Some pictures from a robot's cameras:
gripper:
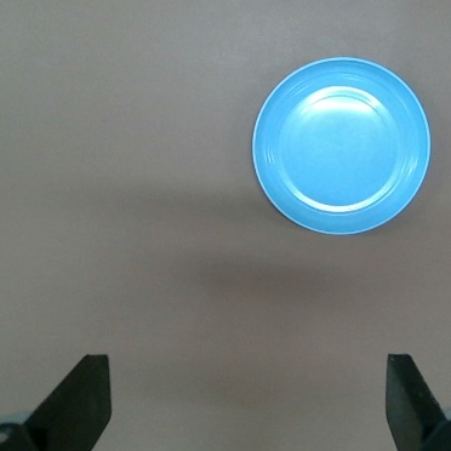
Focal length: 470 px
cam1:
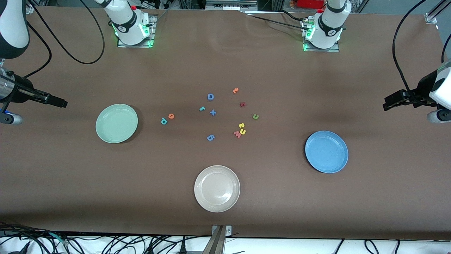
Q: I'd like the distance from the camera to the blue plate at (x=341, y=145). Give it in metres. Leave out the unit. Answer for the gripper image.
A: 0.542
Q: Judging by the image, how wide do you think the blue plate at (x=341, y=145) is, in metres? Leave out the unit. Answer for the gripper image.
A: 0.200
